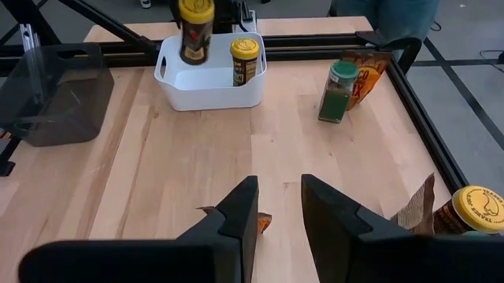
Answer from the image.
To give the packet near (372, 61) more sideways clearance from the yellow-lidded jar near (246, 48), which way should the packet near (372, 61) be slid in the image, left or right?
right
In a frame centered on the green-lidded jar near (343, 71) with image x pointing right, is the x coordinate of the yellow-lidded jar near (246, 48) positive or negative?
negative
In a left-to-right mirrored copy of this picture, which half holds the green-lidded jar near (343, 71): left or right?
left
